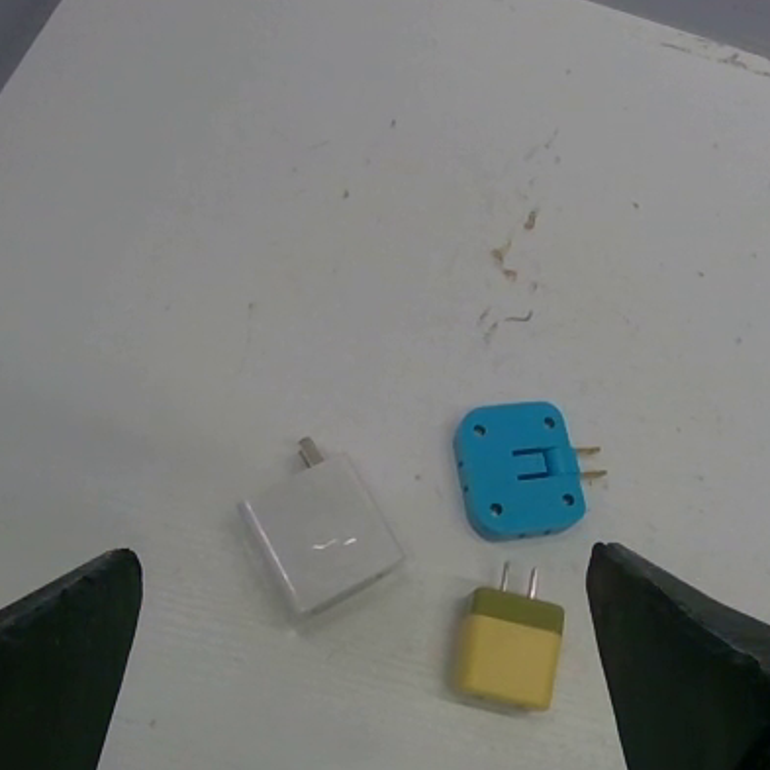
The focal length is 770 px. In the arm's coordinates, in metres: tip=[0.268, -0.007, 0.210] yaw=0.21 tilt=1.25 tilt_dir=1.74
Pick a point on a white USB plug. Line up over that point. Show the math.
White USB plug: at (328, 543)
Going straight down, the gripper lands at: (328, 669)
Error right in the image ≈ -0.002 m
Error up in the image ≈ 0.048 m
Image right, in the arm's axes = (cos(yaw), sin(yaw)) = (cos(0.21), sin(0.21)) = (0.978, 0.208)
Image up, in the arm's axes = (-sin(yaw), cos(yaw)) = (-0.208, 0.978)
Move = error right · image right + error up · image up = -0.002 · (0.978, 0.208) + 0.048 · (-0.208, 0.978) = (-0.012, 0.047) m
Target = tip + move = (0.268, -0.007) + (-0.012, 0.047) = (0.256, 0.040) m
Distance to move = √((-0.012)² + 0.047²) = 0.049 m
Lined up to begin with (within 0.02 m)? 0.049 ≥ 0.02, so no
